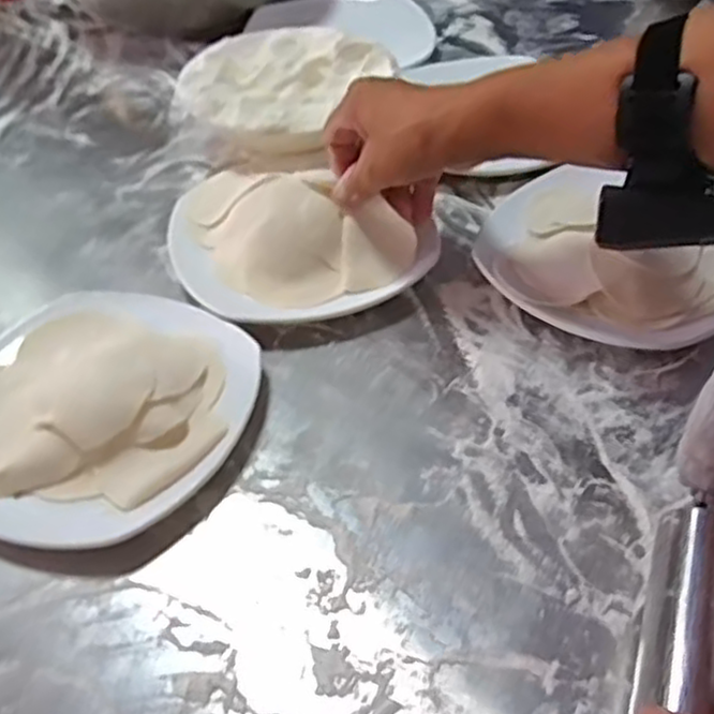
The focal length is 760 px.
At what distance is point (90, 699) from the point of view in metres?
0.34

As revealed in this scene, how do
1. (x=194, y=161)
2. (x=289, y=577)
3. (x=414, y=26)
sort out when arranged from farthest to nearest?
(x=414, y=26)
(x=194, y=161)
(x=289, y=577)

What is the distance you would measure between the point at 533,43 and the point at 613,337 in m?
0.43

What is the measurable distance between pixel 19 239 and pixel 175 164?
142mm

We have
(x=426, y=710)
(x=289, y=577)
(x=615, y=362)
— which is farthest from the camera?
(x=615, y=362)

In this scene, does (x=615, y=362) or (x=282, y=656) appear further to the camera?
(x=615, y=362)

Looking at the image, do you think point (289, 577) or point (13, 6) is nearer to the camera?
point (289, 577)

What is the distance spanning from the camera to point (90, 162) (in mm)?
668

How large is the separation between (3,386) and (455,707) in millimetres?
321

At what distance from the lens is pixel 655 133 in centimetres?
38.2

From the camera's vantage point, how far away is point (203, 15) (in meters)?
0.79

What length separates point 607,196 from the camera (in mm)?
408

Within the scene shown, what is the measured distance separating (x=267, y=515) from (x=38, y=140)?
45.5cm

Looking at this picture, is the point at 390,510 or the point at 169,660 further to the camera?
the point at 390,510

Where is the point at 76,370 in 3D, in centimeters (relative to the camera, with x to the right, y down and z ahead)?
(-16.6, 0.9, 46.1)

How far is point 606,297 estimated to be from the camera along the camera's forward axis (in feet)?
1.58

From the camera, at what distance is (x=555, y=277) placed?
497 millimetres

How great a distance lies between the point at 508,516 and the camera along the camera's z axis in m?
0.40

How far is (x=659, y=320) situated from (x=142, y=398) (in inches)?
12.50

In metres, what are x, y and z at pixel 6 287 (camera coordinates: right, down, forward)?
(-0.246, -0.047, 0.554)

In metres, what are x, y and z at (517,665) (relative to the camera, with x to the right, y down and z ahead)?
(0.076, 0.146, 0.343)

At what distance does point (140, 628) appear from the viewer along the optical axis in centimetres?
36.5

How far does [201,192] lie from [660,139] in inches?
13.39
